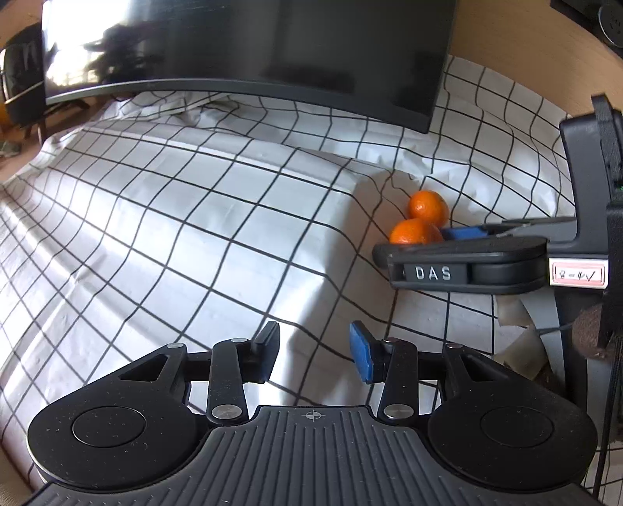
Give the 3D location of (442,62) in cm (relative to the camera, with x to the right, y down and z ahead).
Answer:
(11.2, -16.7, 19.0)

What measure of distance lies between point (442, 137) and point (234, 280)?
0.946 feet

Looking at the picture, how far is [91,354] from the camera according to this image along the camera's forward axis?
0.163 meters

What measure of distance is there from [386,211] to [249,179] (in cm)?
12.6

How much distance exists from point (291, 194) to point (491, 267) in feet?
0.534

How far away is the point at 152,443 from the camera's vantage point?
0.147 feet

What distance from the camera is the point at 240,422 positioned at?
0.059 metres

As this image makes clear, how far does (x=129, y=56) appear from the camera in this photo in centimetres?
27.9

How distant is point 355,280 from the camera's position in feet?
0.703

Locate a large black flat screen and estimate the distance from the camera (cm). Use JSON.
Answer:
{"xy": [249, 51], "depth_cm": 24.4}

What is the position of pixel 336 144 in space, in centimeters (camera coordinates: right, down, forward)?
(3.1, -14.1, 34.3)

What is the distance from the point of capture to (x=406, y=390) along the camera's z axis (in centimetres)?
6.9

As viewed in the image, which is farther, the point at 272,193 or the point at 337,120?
the point at 337,120

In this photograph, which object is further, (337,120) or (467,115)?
(337,120)

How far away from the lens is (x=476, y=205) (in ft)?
0.983

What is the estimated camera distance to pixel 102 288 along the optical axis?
0.200 m

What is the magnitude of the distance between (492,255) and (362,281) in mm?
117

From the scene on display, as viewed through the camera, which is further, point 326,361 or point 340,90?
point 340,90

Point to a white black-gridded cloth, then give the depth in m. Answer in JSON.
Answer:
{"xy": [175, 217], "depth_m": 0.220}
